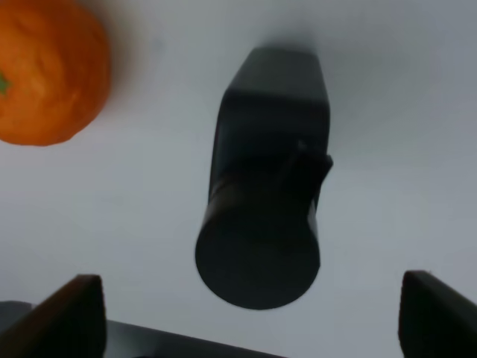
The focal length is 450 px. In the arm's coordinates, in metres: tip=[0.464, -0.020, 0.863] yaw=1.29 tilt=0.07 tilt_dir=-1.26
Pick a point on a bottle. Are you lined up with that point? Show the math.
Bottle: at (264, 179)
Where the gripper would land: (254, 296)
Gap right in the picture ≈ 0.002 m
Gap up in the picture ≈ 0.028 m
Picture right, in the arm's axes = (cos(yaw), sin(yaw)) = (cos(1.29), sin(1.29)) = (0.277, 0.961)
Picture up, in the arm's axes = (-sin(yaw), cos(yaw)) = (-0.961, 0.277)
Move = gap right · picture right + gap up · picture up = 0.002 · (0.277, 0.961) + 0.028 · (-0.961, 0.277) = (-0.026, 0.010) m
Goal = tip + move = (0.464, -0.020) + (-0.026, 0.010) = (0.438, -0.010) m
Length of the move = √((-0.026)² + 0.010²) = 0.028 m
Lined up (within 0.02 m)? 0.028 ≥ 0.02, so no
